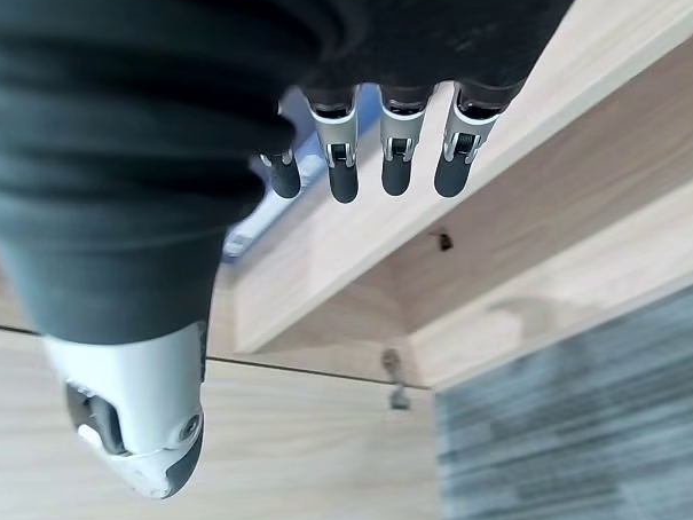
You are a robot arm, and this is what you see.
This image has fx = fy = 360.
### Give me the range from the camera to point column 235, row 473. Answer in centimeters.
34.3 cm

### What margin of depth does point column 10, row 407 have over point column 164, row 491? Answer in centimeters.
14.3 cm

### Can you tell how far point column 61, row 457 is from the camera? Answer in centimeters.
24.8 cm

### Check: point column 580, row 491 nearer than 40 cm to camera?
Nope

### How far off is point column 409, row 438 from whoever took this picture? Answer in centimeters.
57.7 cm

### what is distance of point column 356, row 449 to the camera
Answer in centimeters.
47.9 cm

